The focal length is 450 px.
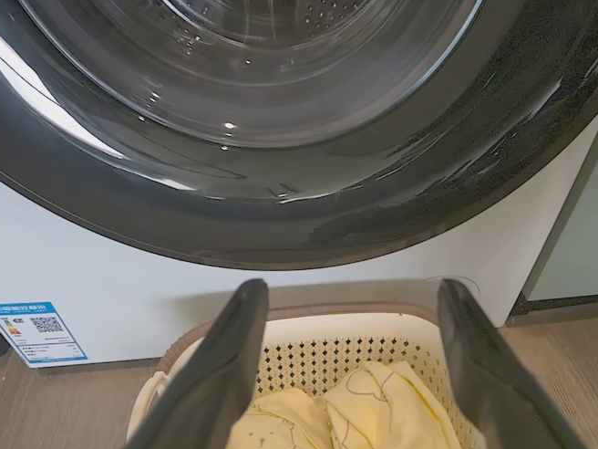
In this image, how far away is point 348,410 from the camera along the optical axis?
0.430m

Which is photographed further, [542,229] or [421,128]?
[542,229]

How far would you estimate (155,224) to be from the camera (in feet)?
1.207

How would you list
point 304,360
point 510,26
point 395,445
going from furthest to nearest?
1. point 304,360
2. point 395,445
3. point 510,26

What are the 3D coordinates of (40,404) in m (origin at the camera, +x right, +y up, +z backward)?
(-0.304, -0.214, -0.558)

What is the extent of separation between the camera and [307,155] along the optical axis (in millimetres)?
347

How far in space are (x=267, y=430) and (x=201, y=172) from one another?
0.253 meters

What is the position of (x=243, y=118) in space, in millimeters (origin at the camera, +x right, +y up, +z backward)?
(-40, 80, -346)

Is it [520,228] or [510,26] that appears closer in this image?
[510,26]

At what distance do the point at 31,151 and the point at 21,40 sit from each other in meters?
0.073

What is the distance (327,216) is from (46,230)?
247mm

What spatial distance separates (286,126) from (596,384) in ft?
1.698

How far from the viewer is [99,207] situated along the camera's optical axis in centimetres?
35.6

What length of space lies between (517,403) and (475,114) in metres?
0.285

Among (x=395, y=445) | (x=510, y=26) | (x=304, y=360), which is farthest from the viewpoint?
(x=304, y=360)

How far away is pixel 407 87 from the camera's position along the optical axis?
1.038ft

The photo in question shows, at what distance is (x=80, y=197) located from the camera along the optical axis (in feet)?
1.151

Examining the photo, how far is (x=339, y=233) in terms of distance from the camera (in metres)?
0.372

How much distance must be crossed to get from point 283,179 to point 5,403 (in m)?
0.468

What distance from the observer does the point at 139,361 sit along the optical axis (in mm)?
590

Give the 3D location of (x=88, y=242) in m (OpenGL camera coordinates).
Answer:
(-0.187, -0.017, -0.427)

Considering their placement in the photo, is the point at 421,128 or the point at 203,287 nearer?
the point at 421,128

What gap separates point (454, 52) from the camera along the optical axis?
295 mm
